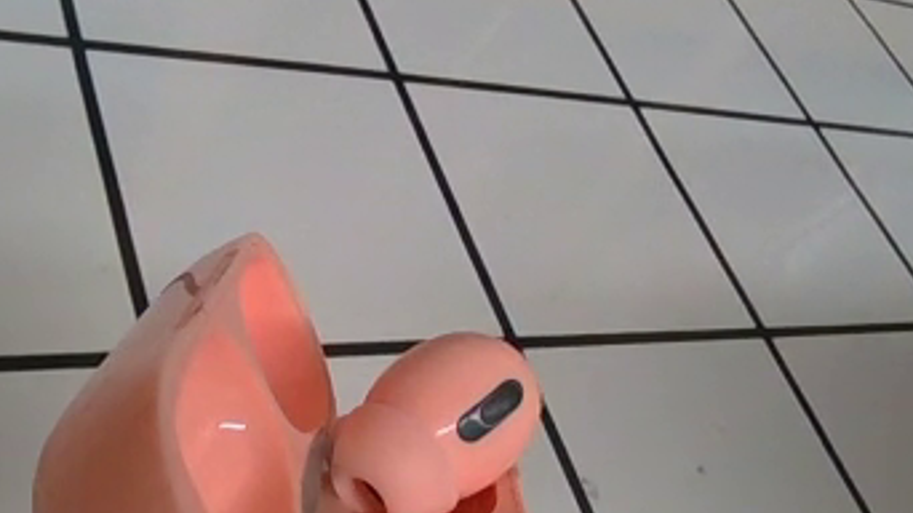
### Suppose the arm on whichever side of the frame is closer handles the lid. Is that the right-side arm?
no

### To help someone find the lid, should I tell them to look left of the coral-pink earbud at (447, 418) in the image?
yes

